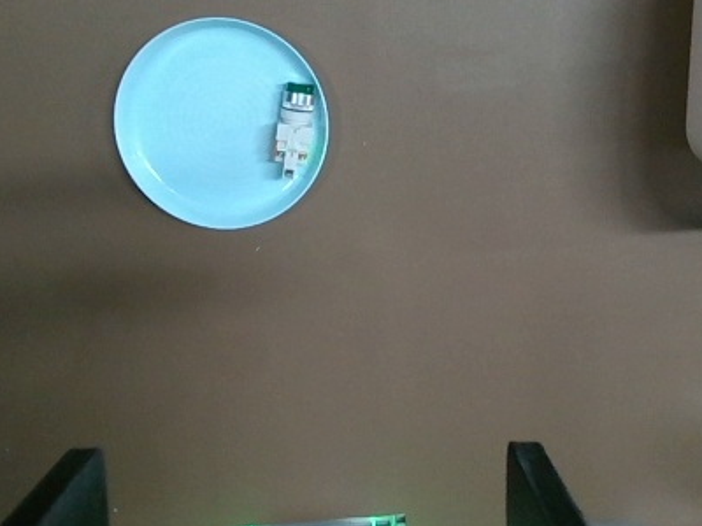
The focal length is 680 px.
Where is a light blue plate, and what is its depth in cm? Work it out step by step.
Location: (197, 107)
Opposite edges: (114, 123), (327, 123)
Size in pixels = 327 - 114 = 213 px
Actual size ≈ 18.4 cm
Distance = focal length · actual size / size in pixels = 680 · 18.4 / 213 = 58.7 cm
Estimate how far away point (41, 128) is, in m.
0.60
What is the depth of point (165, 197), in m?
0.61
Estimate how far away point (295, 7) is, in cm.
58.0
